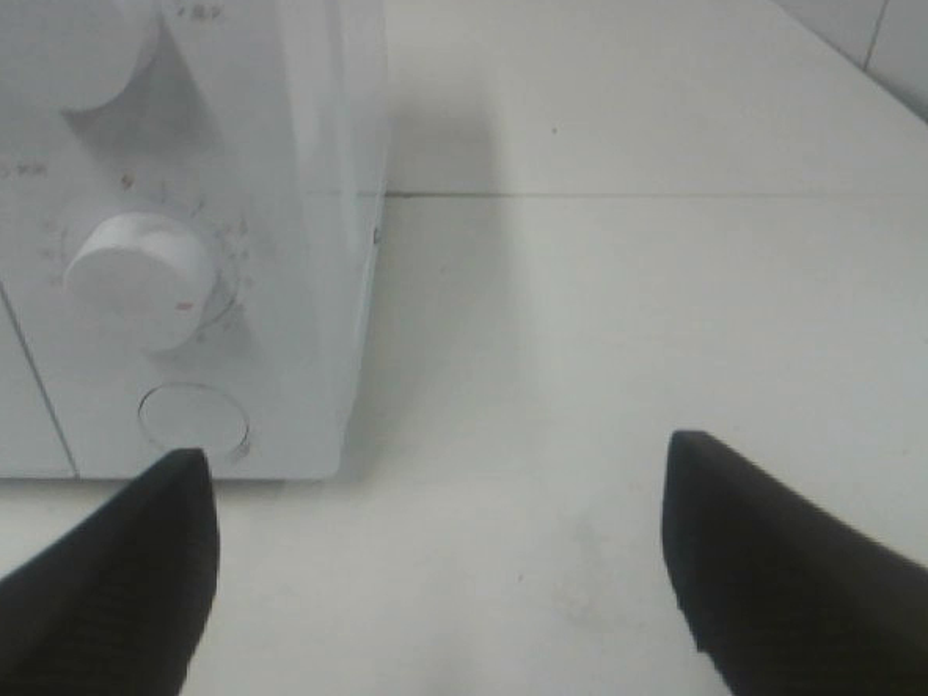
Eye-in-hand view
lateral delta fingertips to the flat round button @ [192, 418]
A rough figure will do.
Left by 3 in.
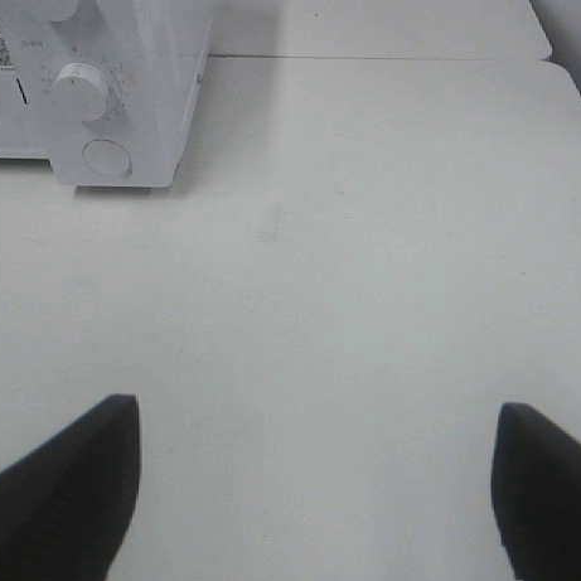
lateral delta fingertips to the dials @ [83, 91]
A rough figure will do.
Left by 6 in.
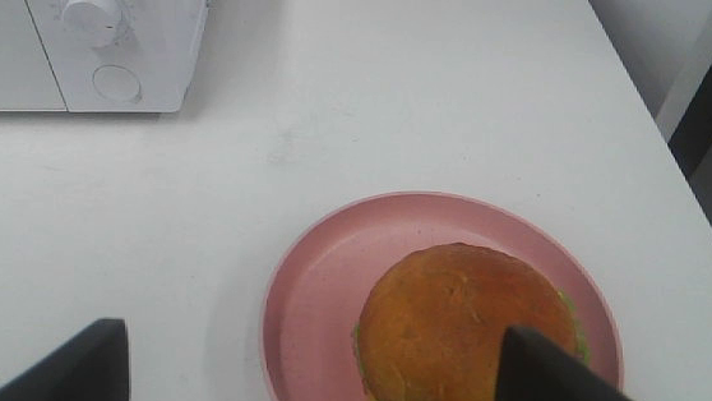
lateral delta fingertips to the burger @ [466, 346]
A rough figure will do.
Right by 3 in.
